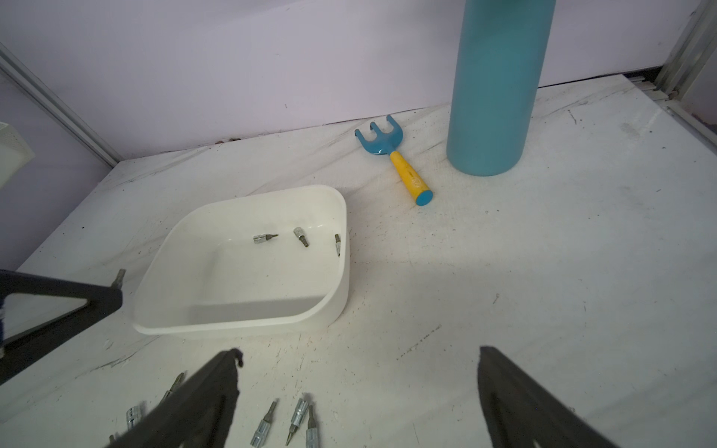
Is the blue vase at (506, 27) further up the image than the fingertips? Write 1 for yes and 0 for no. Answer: 1
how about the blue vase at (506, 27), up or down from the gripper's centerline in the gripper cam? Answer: up
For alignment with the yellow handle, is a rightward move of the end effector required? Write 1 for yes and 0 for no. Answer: 1
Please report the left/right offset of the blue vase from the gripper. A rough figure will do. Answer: right: 14cm
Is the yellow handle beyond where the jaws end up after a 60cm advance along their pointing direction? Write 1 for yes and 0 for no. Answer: 0
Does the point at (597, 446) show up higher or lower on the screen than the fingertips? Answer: lower
